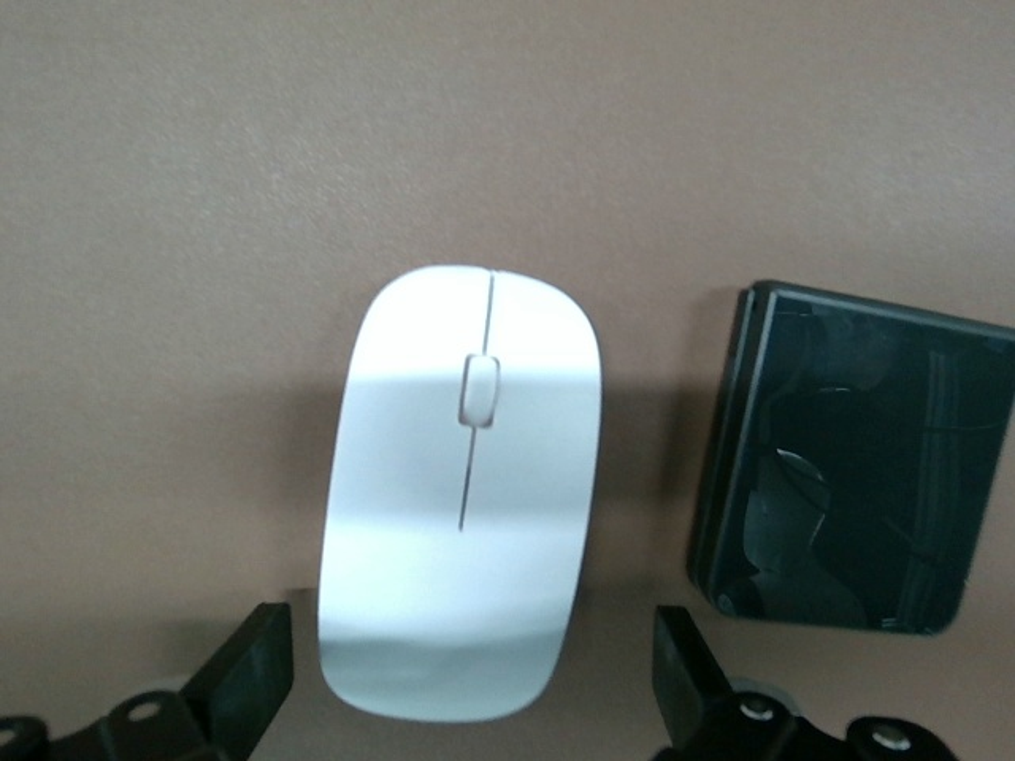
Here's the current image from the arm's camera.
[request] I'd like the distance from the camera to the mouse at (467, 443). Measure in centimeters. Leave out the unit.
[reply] 14.1
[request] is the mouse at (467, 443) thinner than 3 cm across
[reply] No
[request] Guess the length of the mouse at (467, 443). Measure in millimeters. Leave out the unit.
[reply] 112
